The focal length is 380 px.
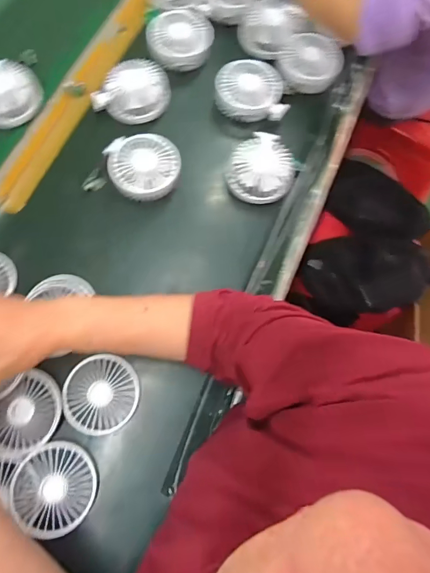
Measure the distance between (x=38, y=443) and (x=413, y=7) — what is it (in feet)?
2.215

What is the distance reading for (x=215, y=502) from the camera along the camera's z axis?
29.6cm

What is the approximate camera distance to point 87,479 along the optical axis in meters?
0.433

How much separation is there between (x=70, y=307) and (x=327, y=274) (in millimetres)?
541

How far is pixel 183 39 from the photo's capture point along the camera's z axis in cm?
56.1

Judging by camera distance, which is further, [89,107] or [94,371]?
[89,107]

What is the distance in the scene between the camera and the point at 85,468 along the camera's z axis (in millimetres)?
436

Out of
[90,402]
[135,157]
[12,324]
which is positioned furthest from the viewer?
[135,157]

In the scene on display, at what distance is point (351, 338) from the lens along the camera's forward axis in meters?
0.262

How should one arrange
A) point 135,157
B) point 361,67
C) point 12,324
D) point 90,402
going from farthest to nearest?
point 361,67
point 135,157
point 90,402
point 12,324

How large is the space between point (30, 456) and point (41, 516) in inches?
2.39

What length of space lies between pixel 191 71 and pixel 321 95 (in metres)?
0.213

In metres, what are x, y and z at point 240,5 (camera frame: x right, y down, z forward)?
(0.041, -0.458, 0.594)

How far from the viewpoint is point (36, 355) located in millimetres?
354

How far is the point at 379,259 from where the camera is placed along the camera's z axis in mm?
754

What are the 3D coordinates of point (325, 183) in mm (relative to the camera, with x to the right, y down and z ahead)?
(163, -155, 569)

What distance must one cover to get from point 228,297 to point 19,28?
630mm

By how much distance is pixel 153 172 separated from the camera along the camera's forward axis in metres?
0.502

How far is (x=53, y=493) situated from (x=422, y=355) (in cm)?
39.5

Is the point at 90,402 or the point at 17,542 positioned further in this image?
the point at 90,402

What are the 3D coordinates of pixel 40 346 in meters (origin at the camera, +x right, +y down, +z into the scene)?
(-0.164, 0.056, 0.351)

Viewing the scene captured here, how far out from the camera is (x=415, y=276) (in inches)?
29.75

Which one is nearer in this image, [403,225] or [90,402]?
[90,402]
